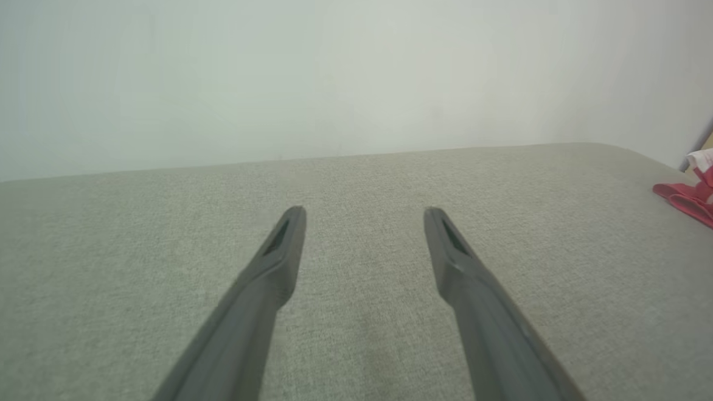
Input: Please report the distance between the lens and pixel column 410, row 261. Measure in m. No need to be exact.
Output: 0.20
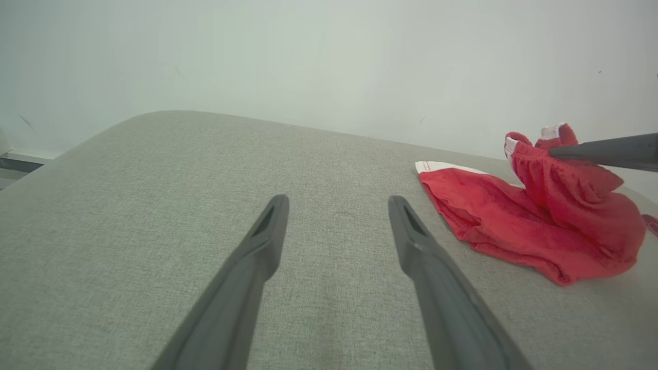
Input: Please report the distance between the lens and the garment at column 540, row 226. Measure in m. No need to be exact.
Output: 0.25
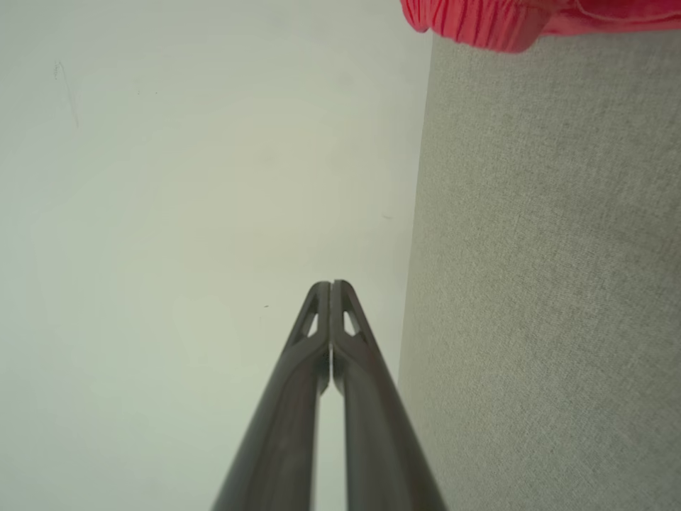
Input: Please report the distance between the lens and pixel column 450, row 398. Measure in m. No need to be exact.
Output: 0.33
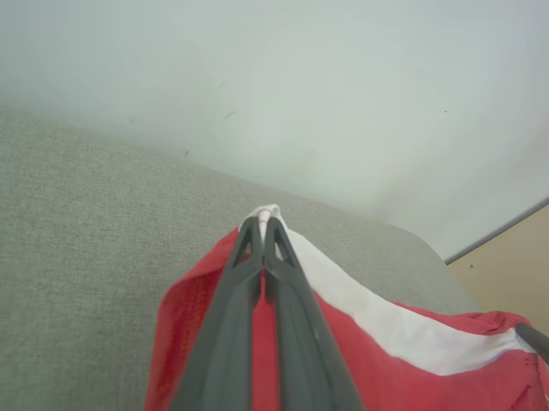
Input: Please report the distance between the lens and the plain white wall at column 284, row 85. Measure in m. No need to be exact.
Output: 0.41
